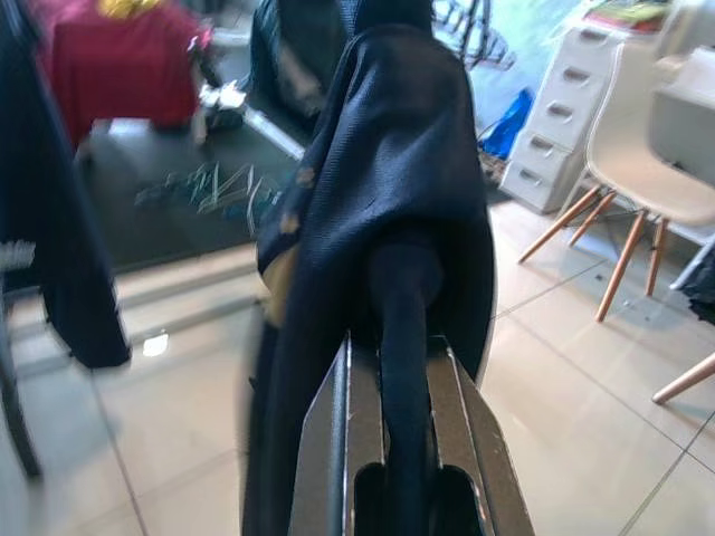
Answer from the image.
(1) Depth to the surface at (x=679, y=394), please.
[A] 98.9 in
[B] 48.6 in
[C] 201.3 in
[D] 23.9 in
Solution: B
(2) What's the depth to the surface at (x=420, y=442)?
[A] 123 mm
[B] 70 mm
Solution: B
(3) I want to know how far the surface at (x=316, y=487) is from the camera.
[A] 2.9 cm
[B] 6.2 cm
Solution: B
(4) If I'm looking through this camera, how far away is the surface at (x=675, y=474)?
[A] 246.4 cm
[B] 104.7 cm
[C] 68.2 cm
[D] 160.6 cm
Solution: B
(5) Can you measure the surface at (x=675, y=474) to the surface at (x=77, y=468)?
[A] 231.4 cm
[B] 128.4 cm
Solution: B
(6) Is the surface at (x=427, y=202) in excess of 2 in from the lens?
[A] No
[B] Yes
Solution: B
